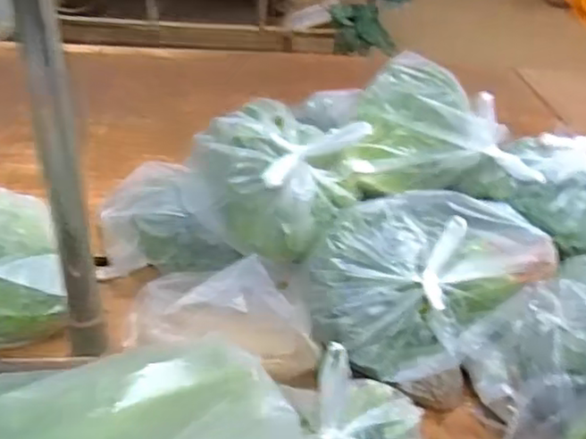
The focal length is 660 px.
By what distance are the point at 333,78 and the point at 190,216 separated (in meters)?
0.83

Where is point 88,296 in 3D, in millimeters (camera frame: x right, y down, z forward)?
(-229, 86, 731)

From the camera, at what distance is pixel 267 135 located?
2.894 ft

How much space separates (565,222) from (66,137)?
24.94 inches

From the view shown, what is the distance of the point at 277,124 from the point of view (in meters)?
0.90

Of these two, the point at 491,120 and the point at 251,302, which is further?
the point at 491,120

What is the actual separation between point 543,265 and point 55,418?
0.58 metres

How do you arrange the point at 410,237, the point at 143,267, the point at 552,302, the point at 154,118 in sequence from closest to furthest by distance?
the point at 552,302
the point at 410,237
the point at 143,267
the point at 154,118

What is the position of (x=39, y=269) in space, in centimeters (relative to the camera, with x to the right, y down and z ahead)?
(-31.6, 6.2, 81.4)

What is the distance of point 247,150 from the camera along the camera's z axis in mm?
860

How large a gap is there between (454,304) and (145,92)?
0.90 meters

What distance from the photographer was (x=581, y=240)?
0.89 meters

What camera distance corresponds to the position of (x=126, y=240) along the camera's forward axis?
0.95 meters

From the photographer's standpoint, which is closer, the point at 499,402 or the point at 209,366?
the point at 209,366

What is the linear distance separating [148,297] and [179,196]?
14.8cm

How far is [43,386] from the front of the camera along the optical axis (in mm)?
528

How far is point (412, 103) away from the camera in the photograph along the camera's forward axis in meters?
0.93

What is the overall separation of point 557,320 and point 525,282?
6.6 centimetres

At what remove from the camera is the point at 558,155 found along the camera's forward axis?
927 millimetres

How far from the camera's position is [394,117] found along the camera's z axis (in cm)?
94.2

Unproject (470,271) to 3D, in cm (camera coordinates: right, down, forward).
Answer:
(21.2, 6.3, 78.8)

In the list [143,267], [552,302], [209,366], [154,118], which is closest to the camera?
[209,366]
